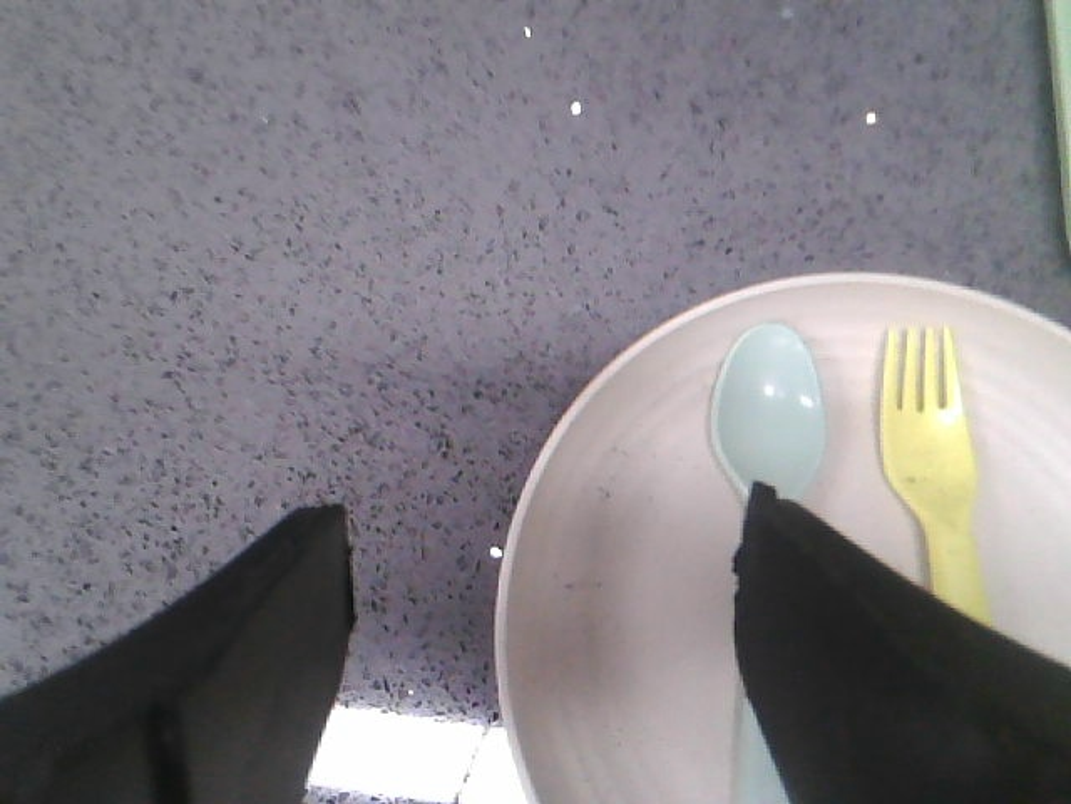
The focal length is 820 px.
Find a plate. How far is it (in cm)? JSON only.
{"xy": [614, 662], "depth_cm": 23.4}
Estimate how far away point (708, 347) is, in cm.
24.9
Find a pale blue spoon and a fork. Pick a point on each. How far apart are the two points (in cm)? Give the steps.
Pale blue spoon: at (767, 414), depth ≈ 24.5 cm
Fork: at (927, 456), depth ≈ 24.3 cm
Offset across the image ≈ 4.8 cm
Depth offset = 24.5 - 24.3 = 0.2 cm
Total distance = √(offset across the image² + depth offset²) = √(4.8² + 0.2²) = 4.8 cm
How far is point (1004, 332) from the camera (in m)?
0.238
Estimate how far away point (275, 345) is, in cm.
27.2
